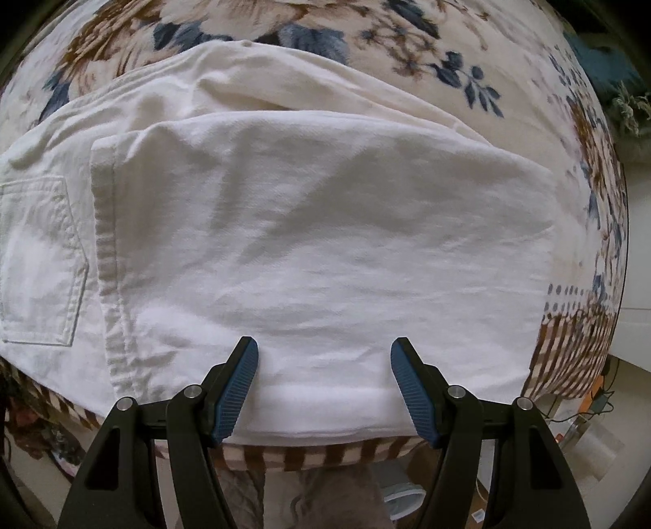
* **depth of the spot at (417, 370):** 9.1 cm
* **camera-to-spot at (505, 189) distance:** 13.5 cm
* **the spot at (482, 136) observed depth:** 15.4 cm
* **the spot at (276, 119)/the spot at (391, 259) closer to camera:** the spot at (276, 119)
